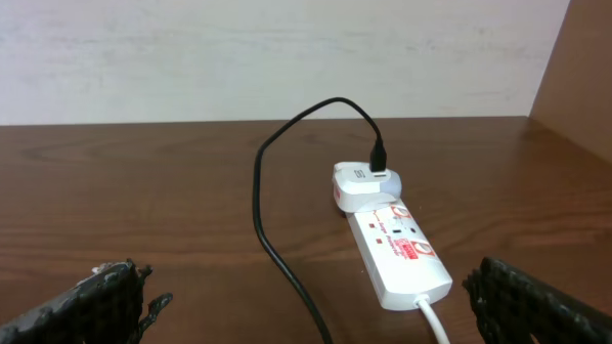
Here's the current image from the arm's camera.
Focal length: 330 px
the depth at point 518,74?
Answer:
632 millimeters
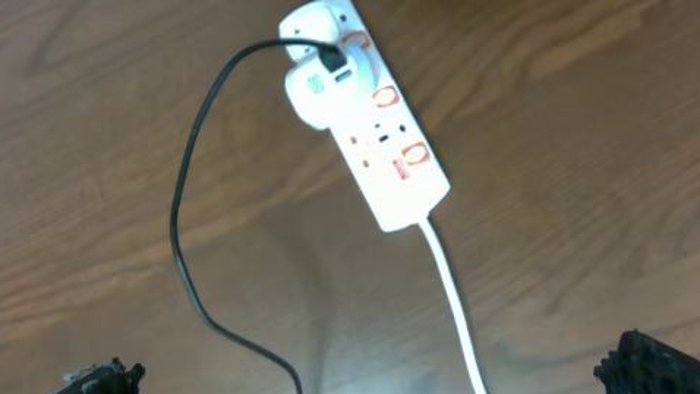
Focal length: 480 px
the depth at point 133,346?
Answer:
437 millimeters
